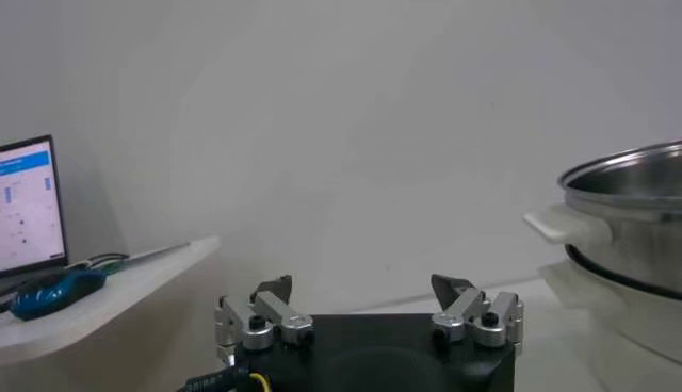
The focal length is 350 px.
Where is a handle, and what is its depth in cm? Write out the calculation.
Pixel: (567, 226)
Edges: (523, 218), (610, 232)
Apparent size = sqrt((610 - 523)**2 + (232 - 218)**2) = 88 px
Actual size ~ 8.0 cm
Depth = focal length * actual size / apparent size = 350 * 8.0 / 88 = 31.8 cm
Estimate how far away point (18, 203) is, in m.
0.61
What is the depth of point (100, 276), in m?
0.41
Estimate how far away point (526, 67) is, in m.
0.58
